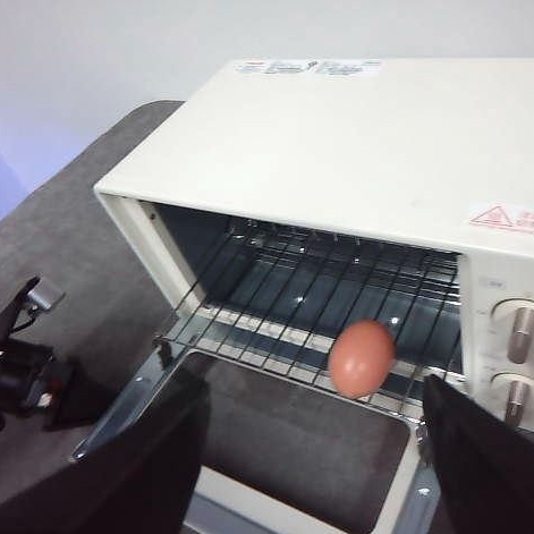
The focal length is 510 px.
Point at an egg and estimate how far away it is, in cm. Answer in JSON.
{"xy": [363, 352], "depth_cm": 35.5}
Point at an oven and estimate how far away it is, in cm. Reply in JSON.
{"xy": [435, 198], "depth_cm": 29.9}
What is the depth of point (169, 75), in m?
0.893
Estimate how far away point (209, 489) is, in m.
0.423
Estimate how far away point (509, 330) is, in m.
0.299
